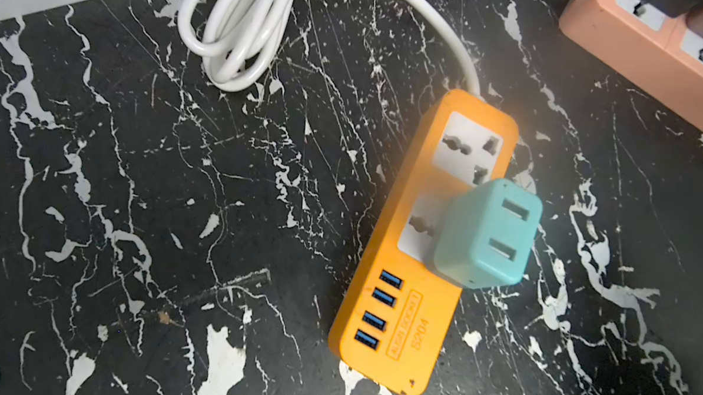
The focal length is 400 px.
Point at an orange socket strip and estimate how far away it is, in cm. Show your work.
Pixel: (400, 302)
Edge pixels: (370, 378), (481, 100)
Size in pixels = √((481 − 370)² + (378 − 100)²) = 299 px
Real size ≈ 15.5 cm
Depth = focal length × real size ÷ size in pixels = 400 × 15.5 ÷ 299 = 20.7 cm
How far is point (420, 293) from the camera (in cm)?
20.3
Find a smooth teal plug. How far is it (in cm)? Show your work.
Pixel: (490, 221)
Edge pixels: (469, 288), (503, 179)
Size in pixels = √((503 − 469)² + (288 − 179)²) = 114 px
Real size ≈ 4.8 cm
Depth = focal length × real size ÷ size in pixels = 400 × 4.8 ÷ 114 = 16.8 cm
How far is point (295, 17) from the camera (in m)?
0.257
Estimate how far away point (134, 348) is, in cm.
21.2
